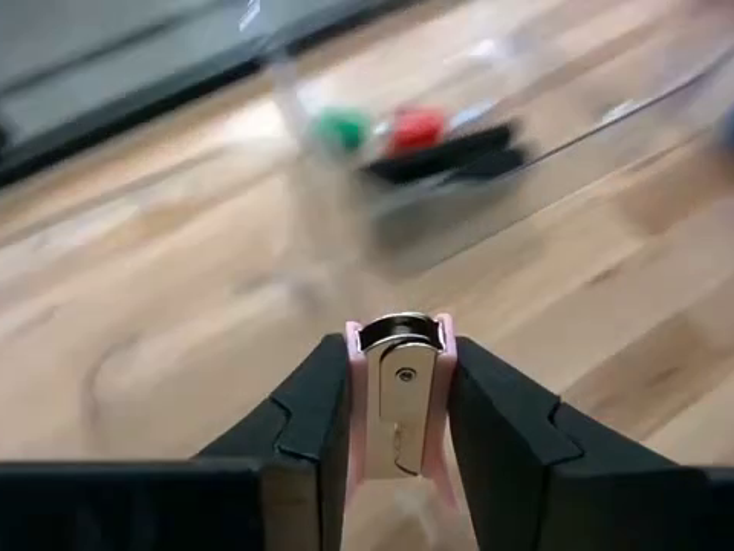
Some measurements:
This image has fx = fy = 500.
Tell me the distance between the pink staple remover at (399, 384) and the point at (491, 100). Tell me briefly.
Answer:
roughly 34.2 cm
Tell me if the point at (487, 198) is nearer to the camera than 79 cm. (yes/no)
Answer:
Yes
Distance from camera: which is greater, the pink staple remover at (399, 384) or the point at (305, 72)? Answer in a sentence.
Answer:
The farther one is the point at (305, 72).
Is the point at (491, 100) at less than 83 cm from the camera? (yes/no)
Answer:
Yes
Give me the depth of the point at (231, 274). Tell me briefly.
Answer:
About 32.3 cm.
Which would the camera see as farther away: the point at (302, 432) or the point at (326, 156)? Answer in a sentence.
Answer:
That would be the point at (326, 156).
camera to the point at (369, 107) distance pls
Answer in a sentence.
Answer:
That's 38.4 cm.
